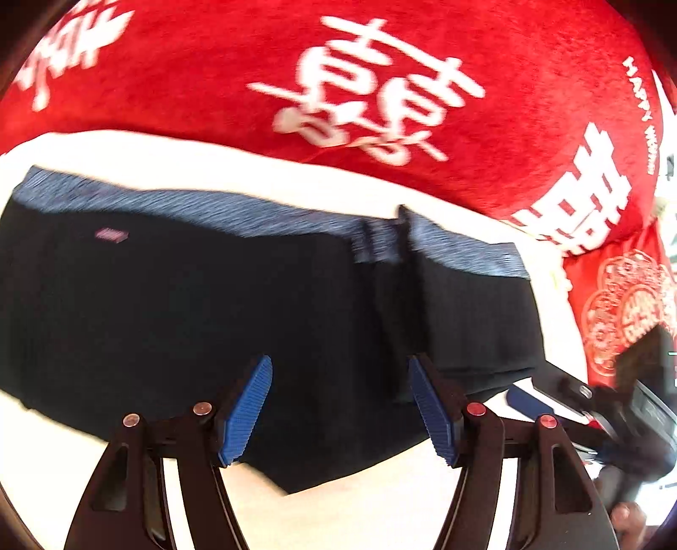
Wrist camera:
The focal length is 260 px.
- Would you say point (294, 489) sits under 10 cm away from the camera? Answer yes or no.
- No.
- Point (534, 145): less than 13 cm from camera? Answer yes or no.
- No.
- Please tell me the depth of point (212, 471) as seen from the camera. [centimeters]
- Approximately 4.8 cm.
